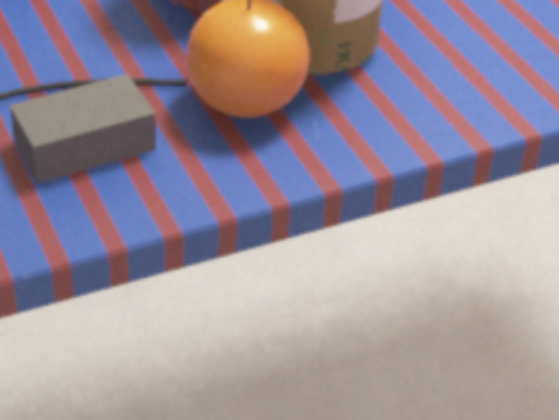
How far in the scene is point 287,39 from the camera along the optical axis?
2.660 feet

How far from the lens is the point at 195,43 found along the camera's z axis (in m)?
0.818

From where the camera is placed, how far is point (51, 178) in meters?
0.795

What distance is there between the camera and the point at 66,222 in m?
0.767

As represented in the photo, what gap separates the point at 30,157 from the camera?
2.586 feet
